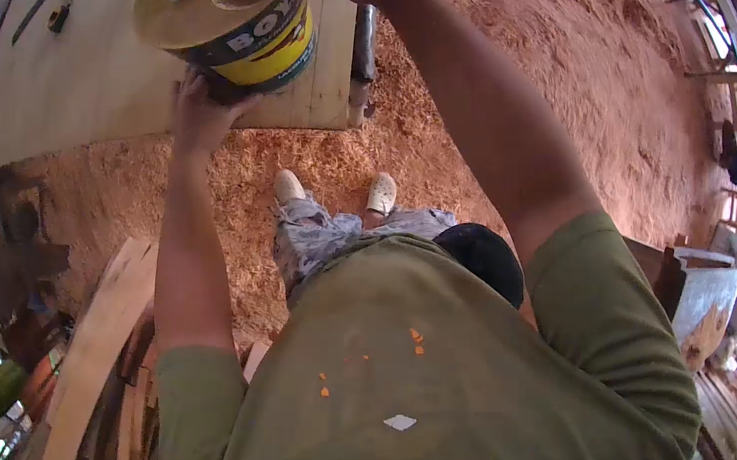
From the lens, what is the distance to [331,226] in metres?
0.690

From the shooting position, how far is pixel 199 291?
0.279m

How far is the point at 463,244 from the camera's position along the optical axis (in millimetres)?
499

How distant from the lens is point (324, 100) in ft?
1.294

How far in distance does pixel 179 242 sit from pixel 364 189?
3.378 feet

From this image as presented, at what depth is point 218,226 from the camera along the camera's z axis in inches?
50.24

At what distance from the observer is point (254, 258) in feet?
4.352

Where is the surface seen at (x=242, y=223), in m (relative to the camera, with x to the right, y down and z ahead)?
(-0.564, -0.035, 1.291)

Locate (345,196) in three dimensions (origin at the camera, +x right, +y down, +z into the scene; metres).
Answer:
(-0.096, -0.142, 1.297)

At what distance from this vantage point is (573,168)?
19.3 cm

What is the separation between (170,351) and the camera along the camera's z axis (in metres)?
0.234

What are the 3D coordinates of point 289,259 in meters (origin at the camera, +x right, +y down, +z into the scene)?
(-0.153, 0.057, 0.582)

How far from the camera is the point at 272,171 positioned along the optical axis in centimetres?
124.9
